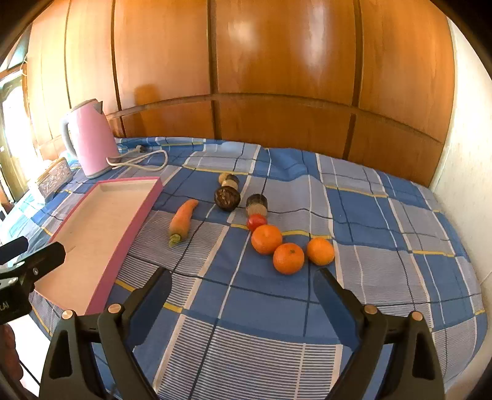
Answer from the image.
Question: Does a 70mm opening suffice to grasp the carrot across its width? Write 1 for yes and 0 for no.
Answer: 1

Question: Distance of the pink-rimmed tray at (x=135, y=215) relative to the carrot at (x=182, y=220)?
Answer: ~81mm

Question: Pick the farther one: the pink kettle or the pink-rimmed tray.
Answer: the pink kettle

